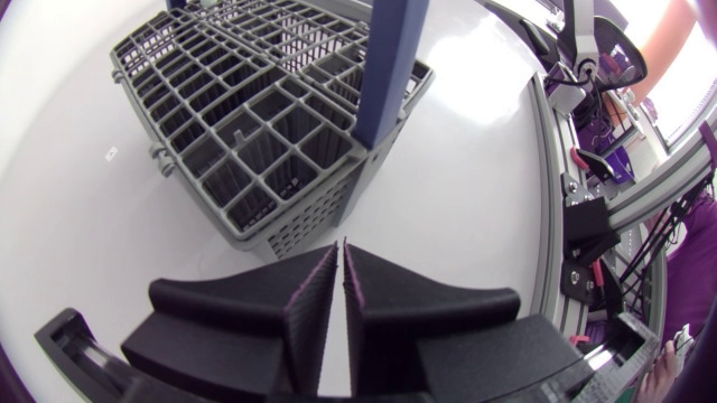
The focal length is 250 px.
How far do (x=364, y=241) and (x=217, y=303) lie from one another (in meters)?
0.179

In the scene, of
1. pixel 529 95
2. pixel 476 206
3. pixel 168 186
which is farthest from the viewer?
pixel 529 95

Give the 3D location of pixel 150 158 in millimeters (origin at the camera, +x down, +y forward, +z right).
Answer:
(-26, 209, -209)

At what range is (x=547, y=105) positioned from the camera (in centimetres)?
31.7

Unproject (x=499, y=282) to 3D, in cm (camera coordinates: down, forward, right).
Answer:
(10.1, 20.9, 15.2)

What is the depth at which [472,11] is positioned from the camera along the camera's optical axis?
556 millimetres

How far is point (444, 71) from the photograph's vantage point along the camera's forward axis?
13.76 inches

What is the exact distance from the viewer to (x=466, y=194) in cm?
25.0

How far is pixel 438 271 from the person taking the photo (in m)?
0.207

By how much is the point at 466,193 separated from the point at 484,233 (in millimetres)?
47

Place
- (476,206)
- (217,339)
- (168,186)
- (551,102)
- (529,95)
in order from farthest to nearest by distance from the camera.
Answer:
(529,95), (551,102), (476,206), (168,186), (217,339)

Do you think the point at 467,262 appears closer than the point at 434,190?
Yes

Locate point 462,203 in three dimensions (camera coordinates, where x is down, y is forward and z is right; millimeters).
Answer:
(21, 243, 118)

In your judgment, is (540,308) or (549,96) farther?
(549,96)

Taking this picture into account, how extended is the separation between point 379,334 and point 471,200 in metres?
0.242

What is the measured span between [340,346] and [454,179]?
19.7 cm

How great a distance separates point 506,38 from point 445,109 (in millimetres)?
478

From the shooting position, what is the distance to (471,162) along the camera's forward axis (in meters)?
0.270

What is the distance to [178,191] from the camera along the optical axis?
0.201 meters

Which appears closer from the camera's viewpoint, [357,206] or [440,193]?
[357,206]

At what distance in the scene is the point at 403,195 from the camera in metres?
0.237

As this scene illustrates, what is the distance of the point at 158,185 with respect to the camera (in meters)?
0.199

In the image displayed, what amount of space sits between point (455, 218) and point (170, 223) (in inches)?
10.61
